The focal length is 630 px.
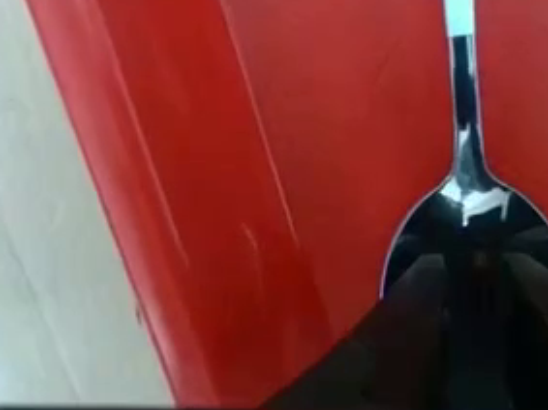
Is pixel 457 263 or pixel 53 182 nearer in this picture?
pixel 457 263

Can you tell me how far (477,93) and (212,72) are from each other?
1.71 inches

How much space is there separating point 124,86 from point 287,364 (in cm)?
5.2

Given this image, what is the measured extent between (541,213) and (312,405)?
0.061 meters

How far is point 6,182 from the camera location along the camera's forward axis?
0.420 ft

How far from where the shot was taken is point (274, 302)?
0.109m

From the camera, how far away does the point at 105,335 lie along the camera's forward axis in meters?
0.131

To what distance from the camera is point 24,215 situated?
129 mm

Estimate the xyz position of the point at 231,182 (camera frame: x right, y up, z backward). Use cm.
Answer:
(-0.6, 0.4, -10.5)

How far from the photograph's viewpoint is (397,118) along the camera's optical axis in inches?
4.13

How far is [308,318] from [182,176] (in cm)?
3.5

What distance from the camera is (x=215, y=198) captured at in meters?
0.103

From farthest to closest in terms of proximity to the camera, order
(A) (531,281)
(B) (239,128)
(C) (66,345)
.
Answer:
(C) (66,345)
(B) (239,128)
(A) (531,281)

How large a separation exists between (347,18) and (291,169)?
0.091 feet

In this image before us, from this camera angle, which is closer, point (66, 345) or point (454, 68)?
point (454, 68)

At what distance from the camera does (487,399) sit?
10.1 centimetres

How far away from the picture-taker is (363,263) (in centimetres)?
11.2

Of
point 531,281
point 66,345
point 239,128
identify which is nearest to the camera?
point 531,281

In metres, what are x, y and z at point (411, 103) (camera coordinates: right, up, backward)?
(0.023, 0.017, -0.104)

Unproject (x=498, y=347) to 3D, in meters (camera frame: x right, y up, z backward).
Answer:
(0.036, -0.023, -0.099)

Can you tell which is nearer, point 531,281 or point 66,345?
point 531,281

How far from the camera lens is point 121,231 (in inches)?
3.82
